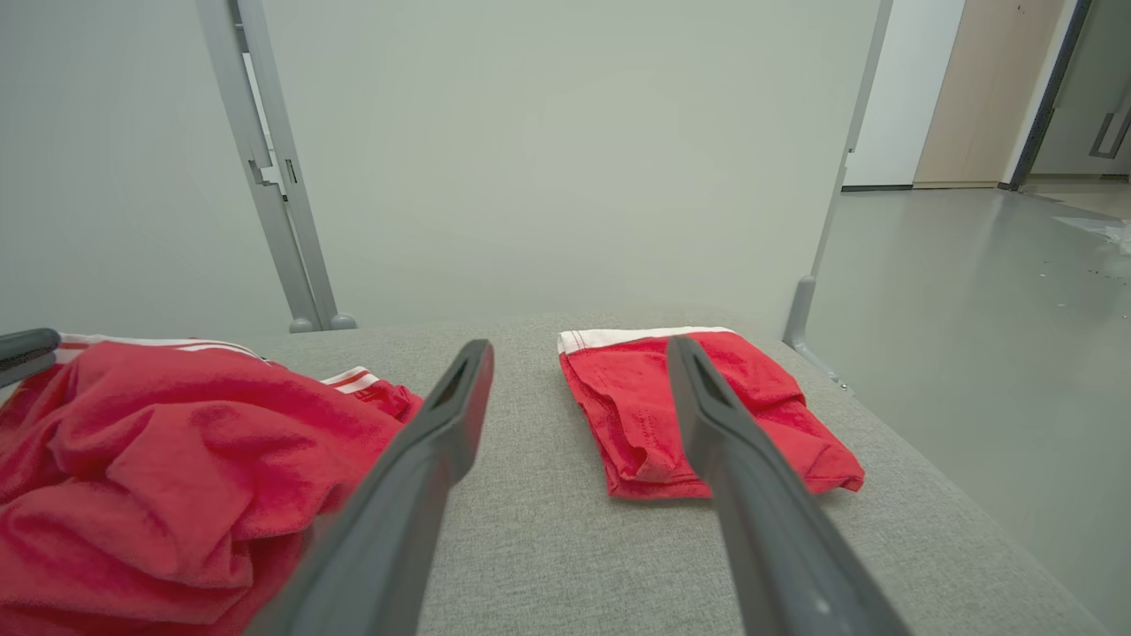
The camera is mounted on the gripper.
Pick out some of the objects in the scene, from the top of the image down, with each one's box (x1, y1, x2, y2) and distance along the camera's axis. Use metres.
1. beige door: [915, 0, 1066, 187]; 2.881 m
2. red towel: [558, 327, 864, 499]; 0.309 m
3. red towel: [0, 337, 421, 634]; 0.152 m

